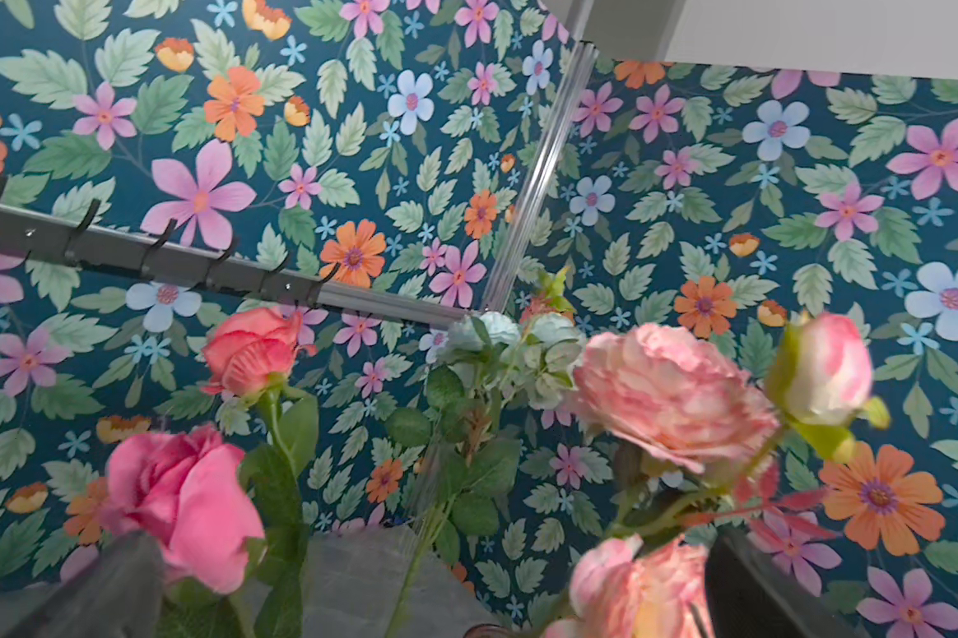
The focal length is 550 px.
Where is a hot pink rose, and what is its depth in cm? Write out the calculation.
Position in the image: (179, 498)
Endpoints: (109, 461), (263, 531)
Apparent size = √((263 − 109)² + (531 − 461)²) = 169 px
Physical size ≈ 6.4 cm
Depth = focal length × physical size / apparent size = 550 × 6.4 / 169 = 20.8 cm
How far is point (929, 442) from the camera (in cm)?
66.7
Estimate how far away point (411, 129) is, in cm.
86.0
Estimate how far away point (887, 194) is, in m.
0.74
